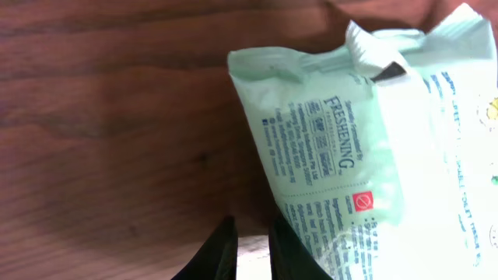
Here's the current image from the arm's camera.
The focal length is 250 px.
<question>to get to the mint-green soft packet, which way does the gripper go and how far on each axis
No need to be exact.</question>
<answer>right 34 mm, up 48 mm, forward 0 mm</answer>
